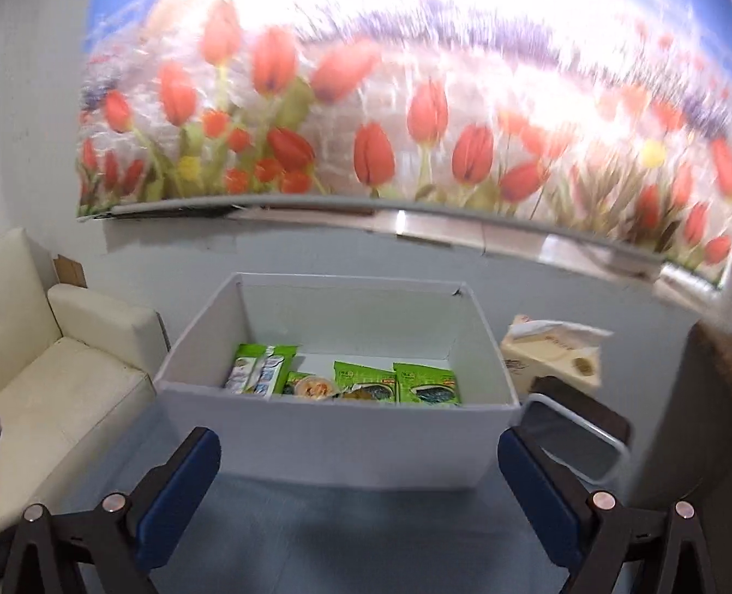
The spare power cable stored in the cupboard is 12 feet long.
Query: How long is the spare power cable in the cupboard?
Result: 12 feet
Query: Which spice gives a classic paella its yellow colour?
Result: Saffron
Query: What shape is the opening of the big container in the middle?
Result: It is roughly rectangular.
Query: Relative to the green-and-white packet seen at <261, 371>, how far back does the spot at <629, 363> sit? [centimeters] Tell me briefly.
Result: It's 12.6 cm farther away.
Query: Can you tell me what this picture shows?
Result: A robot gripper's two fingers reach toward an open white box holding small green packets, with a cream seat to the left and a tulip picture on the wall behind.
